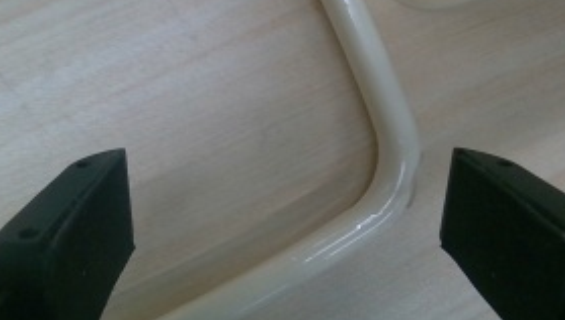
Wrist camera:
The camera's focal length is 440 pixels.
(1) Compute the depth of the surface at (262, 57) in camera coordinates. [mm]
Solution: 132 mm
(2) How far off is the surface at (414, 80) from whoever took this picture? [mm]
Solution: 146 mm
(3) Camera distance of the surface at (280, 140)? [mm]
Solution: 133 mm
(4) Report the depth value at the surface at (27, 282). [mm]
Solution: 61 mm
